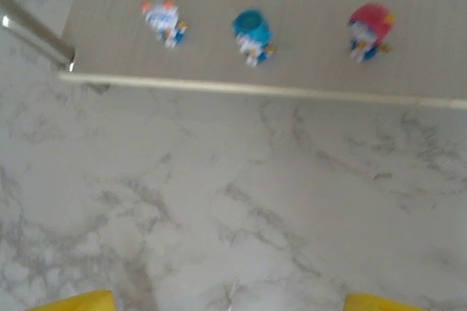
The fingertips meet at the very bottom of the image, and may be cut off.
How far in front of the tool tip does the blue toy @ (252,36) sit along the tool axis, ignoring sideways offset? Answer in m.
0.23
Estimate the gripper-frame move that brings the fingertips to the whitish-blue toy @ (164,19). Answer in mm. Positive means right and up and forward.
(-60, 62, 283)
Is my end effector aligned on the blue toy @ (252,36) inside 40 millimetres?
No
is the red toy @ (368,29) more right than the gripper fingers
Yes
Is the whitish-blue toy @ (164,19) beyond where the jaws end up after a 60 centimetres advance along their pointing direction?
No
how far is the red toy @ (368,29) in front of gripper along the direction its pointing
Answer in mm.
207
